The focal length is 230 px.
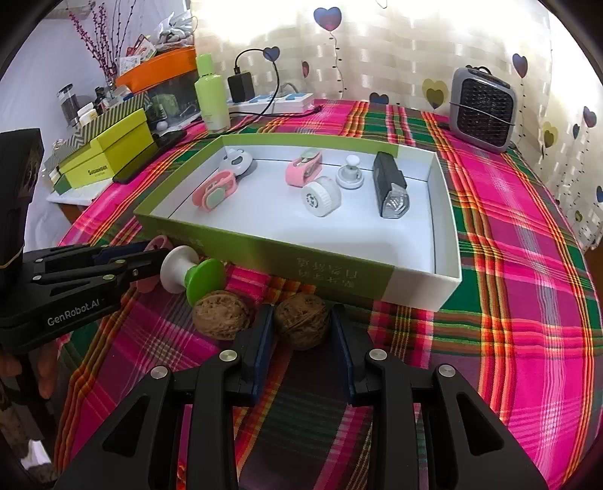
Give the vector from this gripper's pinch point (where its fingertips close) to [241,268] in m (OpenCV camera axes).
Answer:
(-0.041, -0.026, 0.026)

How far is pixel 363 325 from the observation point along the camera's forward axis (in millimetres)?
122

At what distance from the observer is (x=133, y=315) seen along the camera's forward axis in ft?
0.45

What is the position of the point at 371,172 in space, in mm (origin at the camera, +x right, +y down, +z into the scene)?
(71, -80, 214)

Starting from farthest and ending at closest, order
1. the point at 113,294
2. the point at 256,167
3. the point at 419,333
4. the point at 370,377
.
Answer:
the point at 256,167, the point at 419,333, the point at 113,294, the point at 370,377

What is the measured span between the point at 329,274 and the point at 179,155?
1.079 ft

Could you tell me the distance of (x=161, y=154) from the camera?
331 millimetres

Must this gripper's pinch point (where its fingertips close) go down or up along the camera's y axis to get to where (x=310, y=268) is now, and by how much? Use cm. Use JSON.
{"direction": "up", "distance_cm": 2.8}

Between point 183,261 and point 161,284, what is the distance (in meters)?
0.04

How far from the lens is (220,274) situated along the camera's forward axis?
0.14m

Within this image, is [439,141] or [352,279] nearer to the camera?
[352,279]

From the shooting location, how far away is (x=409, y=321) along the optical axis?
0.391 feet

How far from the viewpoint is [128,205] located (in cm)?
24.2

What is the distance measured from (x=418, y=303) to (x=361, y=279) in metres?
0.04

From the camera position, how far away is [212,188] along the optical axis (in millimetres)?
193

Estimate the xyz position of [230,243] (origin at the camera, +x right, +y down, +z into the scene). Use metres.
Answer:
(-0.042, -0.006, 0.137)

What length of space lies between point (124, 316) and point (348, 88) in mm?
570

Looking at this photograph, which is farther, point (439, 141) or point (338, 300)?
point (439, 141)

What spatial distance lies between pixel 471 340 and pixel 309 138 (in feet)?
0.72

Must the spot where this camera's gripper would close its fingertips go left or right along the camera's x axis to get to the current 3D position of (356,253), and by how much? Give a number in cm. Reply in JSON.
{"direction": "right", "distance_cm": 3.7}

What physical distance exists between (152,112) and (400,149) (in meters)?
0.64

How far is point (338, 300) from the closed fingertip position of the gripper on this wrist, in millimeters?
24

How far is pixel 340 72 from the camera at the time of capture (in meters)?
0.40

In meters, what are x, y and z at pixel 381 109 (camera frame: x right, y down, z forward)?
(0.163, -0.287, 0.378)

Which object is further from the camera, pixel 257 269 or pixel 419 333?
pixel 257 269

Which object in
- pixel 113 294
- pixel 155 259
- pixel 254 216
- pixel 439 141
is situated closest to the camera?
pixel 113 294

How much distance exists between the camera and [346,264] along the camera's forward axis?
0.11 meters
